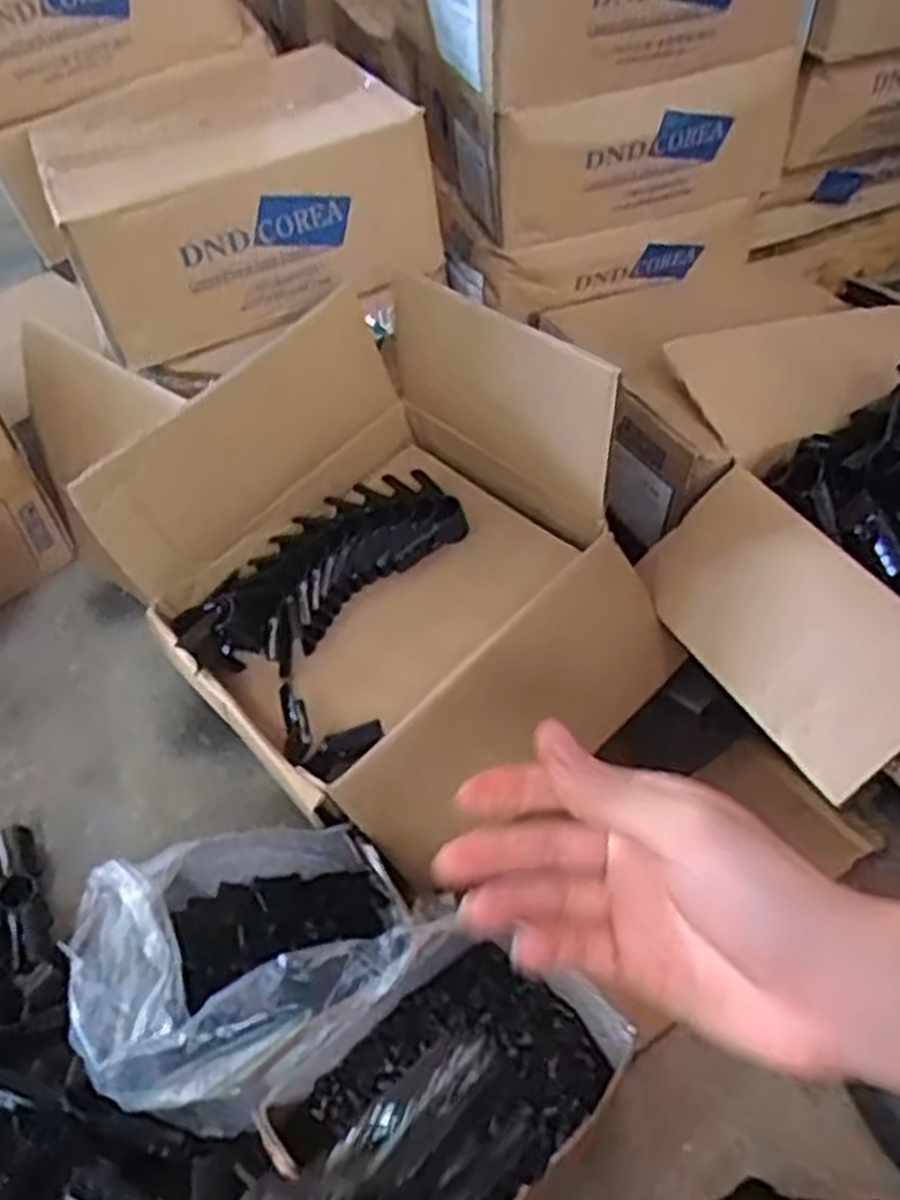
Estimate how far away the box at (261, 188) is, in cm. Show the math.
Endpoints: (68, 251), (426, 134)
Physical span ≈ 36.0 cm
Span in the image = √((426 - 68)² + (251 - 134)²) = 377 px
Focal length ≈ 920 px
Distance = focal length × physical span / span in the image = 920 × 36.0 / 377 = 87.9 cm
